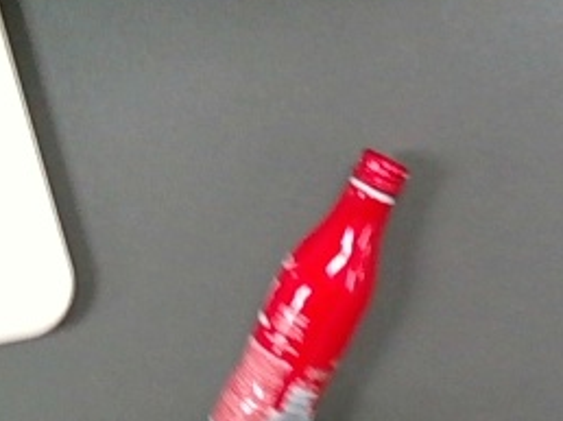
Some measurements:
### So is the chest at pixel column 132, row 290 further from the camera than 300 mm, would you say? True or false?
Not in frame

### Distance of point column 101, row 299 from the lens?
Roughly 532 mm

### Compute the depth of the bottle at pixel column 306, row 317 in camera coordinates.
Roughly 457 mm

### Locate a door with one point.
Can't see any door

